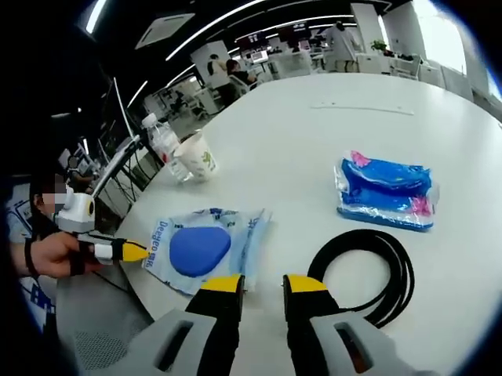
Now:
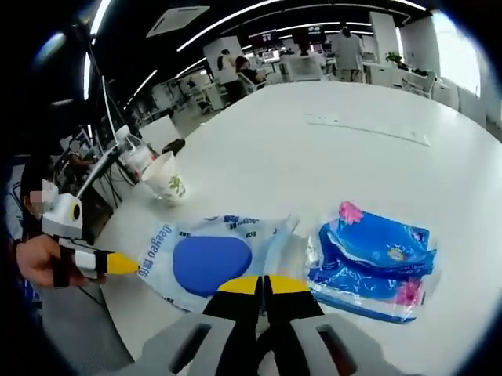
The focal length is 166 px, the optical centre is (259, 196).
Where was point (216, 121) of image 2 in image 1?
[223, 116]
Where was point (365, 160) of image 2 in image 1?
[362, 127]
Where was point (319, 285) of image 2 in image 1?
[350, 205]
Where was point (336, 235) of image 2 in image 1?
[354, 165]
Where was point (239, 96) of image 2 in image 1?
[233, 98]
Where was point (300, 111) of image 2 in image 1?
[300, 100]
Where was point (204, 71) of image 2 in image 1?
[194, 78]
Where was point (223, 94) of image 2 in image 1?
[216, 98]
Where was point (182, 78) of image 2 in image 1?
[172, 87]
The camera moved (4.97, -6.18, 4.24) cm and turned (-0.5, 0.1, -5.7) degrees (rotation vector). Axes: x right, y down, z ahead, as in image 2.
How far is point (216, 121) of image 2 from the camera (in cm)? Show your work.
In image 1: (223, 116)
Lens distortion: too large to triangulate
Depth ≈ 58.4 cm
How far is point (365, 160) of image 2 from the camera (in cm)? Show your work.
In image 1: (362, 127)
Lens distortion: too large to triangulate
Depth ≈ 22.8 cm
